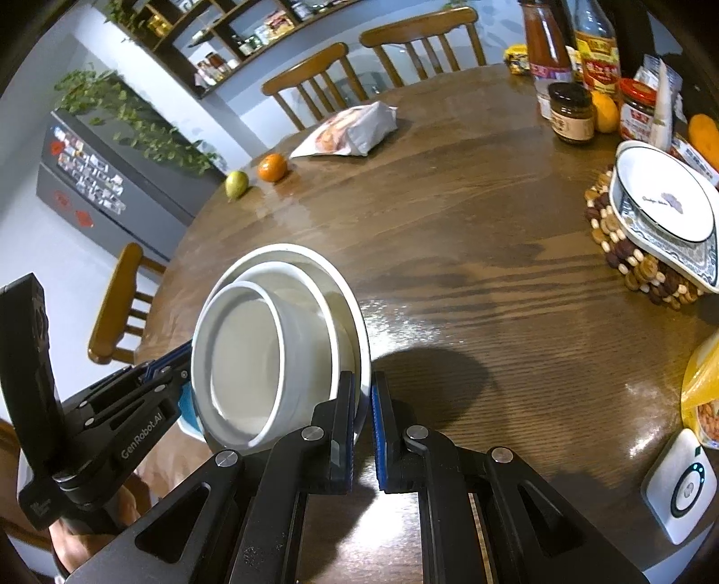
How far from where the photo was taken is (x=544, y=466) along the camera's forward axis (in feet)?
0.44

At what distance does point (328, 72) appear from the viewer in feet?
3.24

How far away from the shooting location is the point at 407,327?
236 mm

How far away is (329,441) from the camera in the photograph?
0.264 ft

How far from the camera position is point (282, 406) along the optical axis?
11.1cm

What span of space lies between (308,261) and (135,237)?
1.77 meters

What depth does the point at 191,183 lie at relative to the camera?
1.23m

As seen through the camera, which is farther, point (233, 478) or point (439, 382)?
point (439, 382)

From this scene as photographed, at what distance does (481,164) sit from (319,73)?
110.0 cm

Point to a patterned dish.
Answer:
(665, 215)

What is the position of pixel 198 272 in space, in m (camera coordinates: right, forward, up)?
(-0.330, 0.507, 0.074)

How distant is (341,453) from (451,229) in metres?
0.24

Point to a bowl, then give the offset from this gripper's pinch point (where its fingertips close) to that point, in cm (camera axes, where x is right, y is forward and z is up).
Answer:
(251, 359), offset (-6.8, 3.5, 0.4)

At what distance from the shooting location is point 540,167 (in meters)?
0.23

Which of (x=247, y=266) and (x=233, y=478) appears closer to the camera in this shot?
(x=233, y=478)

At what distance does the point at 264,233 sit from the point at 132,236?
4.924ft

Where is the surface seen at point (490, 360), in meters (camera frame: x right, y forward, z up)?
(0.101, 0.189, -0.040)

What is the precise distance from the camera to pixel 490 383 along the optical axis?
7.15 inches
